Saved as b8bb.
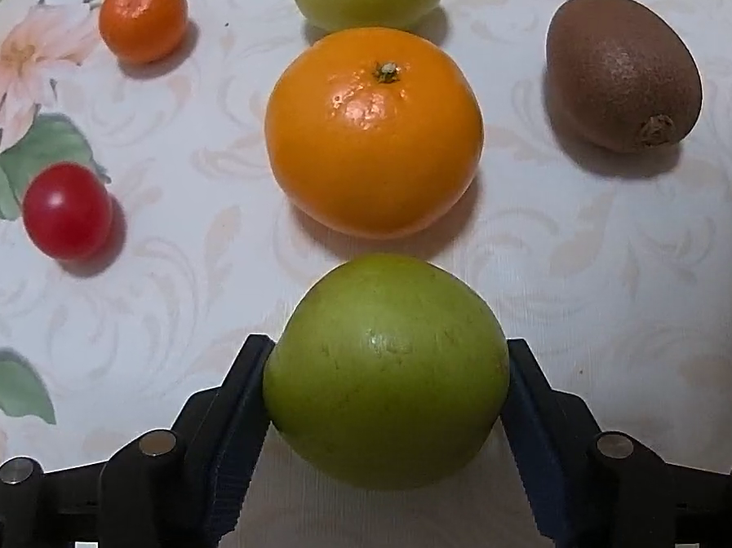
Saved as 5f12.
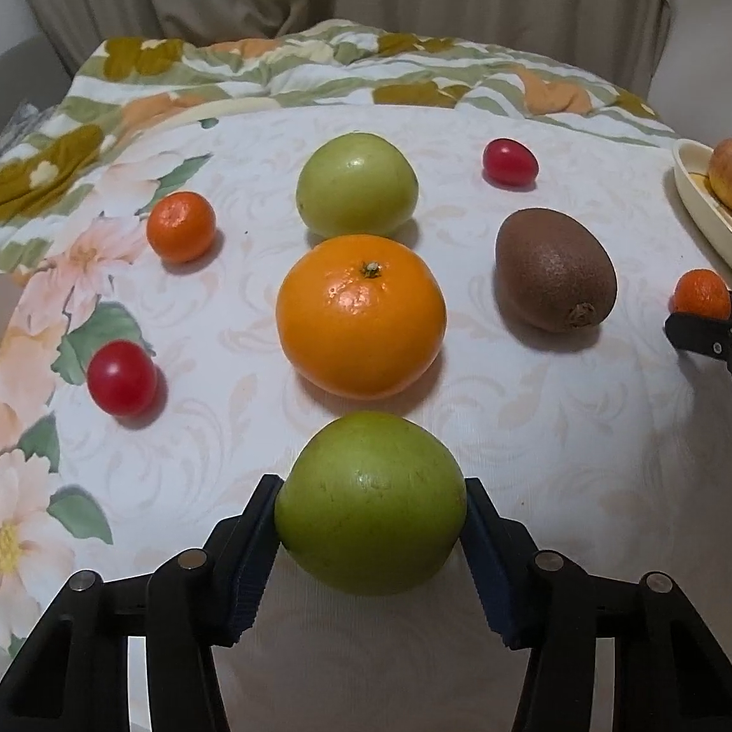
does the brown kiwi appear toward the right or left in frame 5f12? right
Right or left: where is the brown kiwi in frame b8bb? right
